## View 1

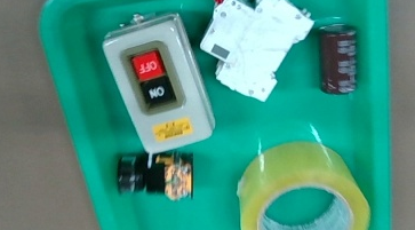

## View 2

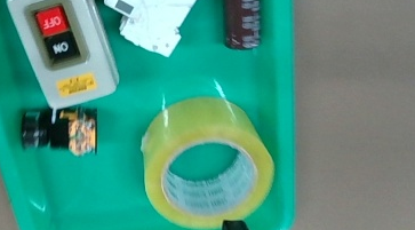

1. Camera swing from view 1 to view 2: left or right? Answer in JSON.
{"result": "right"}
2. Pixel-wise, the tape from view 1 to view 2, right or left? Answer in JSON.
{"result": "left"}
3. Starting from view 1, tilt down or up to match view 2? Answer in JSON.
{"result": "down"}
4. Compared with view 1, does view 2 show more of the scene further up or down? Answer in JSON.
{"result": "down"}
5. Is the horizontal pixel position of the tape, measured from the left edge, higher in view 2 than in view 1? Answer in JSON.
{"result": "no"}
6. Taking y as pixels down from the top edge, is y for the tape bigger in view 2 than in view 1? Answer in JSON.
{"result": "no"}
